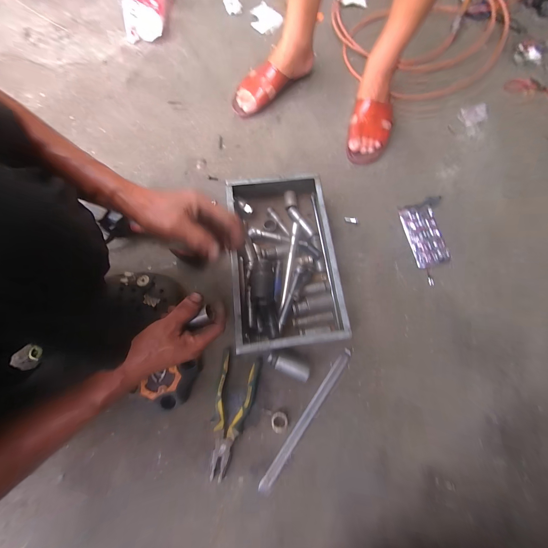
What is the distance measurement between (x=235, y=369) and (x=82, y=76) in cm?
93.0

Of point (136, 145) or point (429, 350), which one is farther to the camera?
point (136, 145)

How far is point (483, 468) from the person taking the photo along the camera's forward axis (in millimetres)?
403

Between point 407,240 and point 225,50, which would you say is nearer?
point 407,240

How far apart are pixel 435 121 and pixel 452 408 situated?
2.293ft

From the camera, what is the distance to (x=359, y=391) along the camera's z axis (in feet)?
1.520

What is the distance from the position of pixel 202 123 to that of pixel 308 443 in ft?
2.601

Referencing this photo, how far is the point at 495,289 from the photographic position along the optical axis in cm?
51.8

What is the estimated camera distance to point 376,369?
465mm

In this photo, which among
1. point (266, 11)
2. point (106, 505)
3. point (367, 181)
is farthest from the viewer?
point (266, 11)

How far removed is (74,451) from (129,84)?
0.894 metres

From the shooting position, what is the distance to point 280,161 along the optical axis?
0.627 meters

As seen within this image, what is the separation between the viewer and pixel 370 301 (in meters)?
0.513

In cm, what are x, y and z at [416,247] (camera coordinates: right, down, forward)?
(31.3, -5.9, 53.5)

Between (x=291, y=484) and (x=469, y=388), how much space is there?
36.6 cm

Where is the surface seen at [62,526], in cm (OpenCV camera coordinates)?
(-34.0, 40.7, 39.2)

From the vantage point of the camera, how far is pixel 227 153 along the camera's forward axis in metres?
0.640

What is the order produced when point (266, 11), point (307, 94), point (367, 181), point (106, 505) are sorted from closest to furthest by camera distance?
1. point (106, 505)
2. point (367, 181)
3. point (307, 94)
4. point (266, 11)

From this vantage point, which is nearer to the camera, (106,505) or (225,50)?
(106,505)

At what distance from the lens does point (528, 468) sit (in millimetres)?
405

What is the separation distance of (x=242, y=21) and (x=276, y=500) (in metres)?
1.244

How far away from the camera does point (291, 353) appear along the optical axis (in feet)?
1.483

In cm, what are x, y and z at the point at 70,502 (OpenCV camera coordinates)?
(-33.7, 37.7, 40.2)
